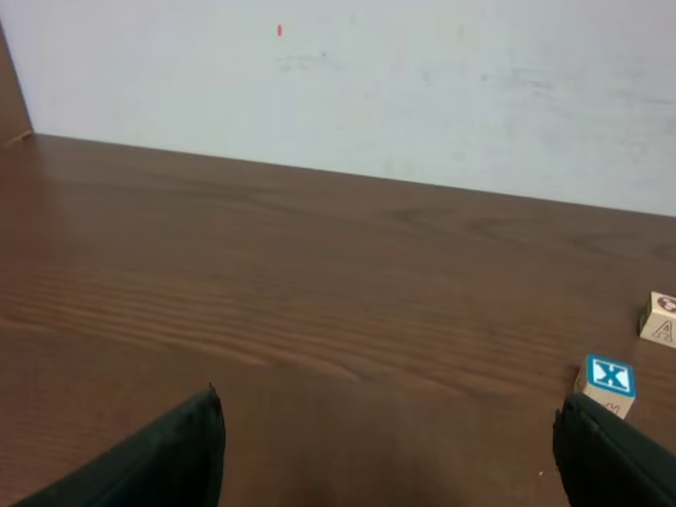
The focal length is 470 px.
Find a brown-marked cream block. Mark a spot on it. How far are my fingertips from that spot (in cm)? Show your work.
Where the fingertips would meet: pixel (387, 416), depth ~ 9.5 cm
Brown-marked cream block: pixel (666, 320), depth ~ 36.9 cm
Forward = object depth - fingertip depth = 36.9 - 9.5 = 27.4 cm
Right of the fingertips ~ 21.8 cm
Down from the fingertips ~ 2.2 cm
Distance = sqrt(forward**2 + right**2 + down**2) = sqrt(27.4**2 + 21.8**2 + 2.2**2) = 35.1 cm
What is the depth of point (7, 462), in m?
0.25
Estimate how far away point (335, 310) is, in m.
0.38
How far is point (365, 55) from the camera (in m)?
0.55
